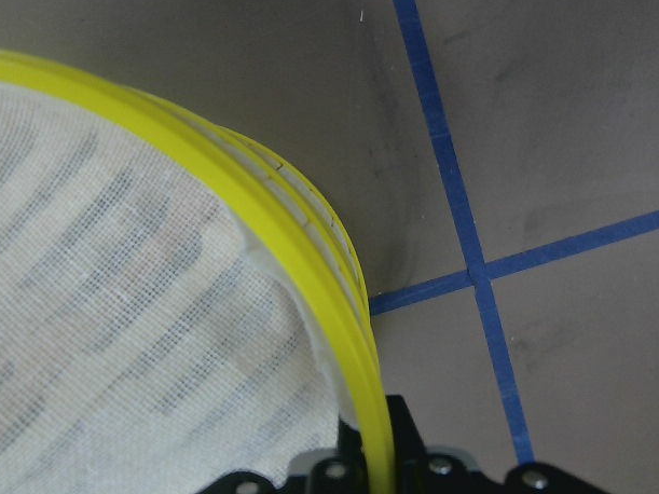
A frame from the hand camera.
### From where this photo was taken, how far away is point (117, 38)? Answer in a sentence.
Along the camera's viewing axis, point (117, 38) is 0.243 meters out.

### From where this photo was taken, how far away is point (272, 129)? Answer in a sentence.
Along the camera's viewing axis, point (272, 129) is 0.252 meters out.

### From where this photo was taken, how far away is point (91, 481)? Answer in a sentence.
Along the camera's viewing axis, point (91, 481) is 0.178 meters out.

### From where this photo was taken, how far away is point (383, 140)? Answer in a sentence.
Along the camera's viewing axis, point (383, 140) is 0.253 meters out.

### From where this photo was taken, how far away is point (646, 154)? Answer in a sentence.
Along the camera's viewing axis, point (646, 154) is 0.254 meters out.

### From where this photo was taken, how far away is point (216, 71)? Answer in a sentence.
Along the camera's viewing axis, point (216, 71) is 0.246 meters out.

### Point (478, 396) — depth? Answer in a sentence.
The distance from the camera to point (478, 396) is 0.283 meters.

